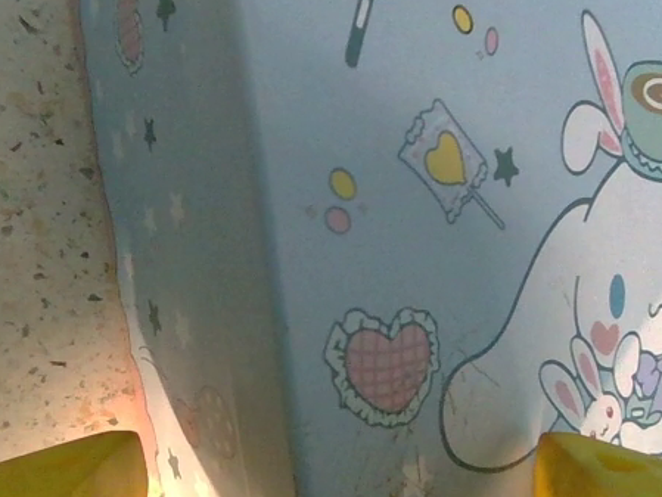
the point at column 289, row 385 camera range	6.6 cm
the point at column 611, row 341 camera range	10.5 cm
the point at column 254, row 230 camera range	6.5 cm
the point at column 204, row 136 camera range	7.3 cm
